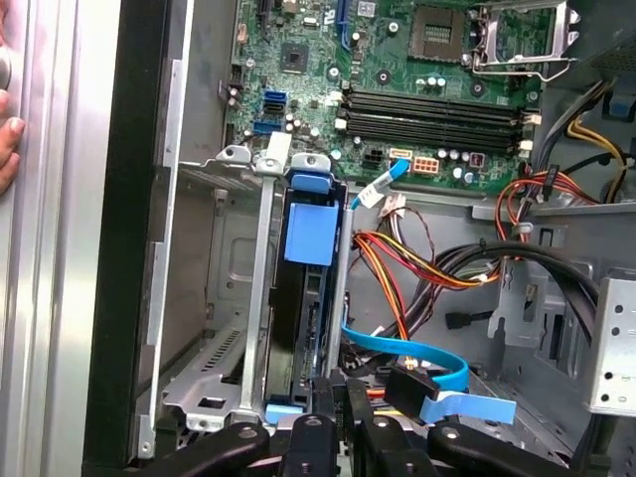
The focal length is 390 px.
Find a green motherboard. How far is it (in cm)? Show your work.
Position in the image: (372, 84)
Opposite edges: (231, 77), (537, 102)
Apparent span = √((537 - 231)² + (102 - 77)²) = 307 px
Physical span ≈ 24.1 cm
Distance = focal length · physical span / apparent span = 390 · 24.1 / 307 = 30.6 cm
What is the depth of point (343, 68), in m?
0.31
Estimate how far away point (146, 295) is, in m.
0.17
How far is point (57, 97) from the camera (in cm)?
33.1
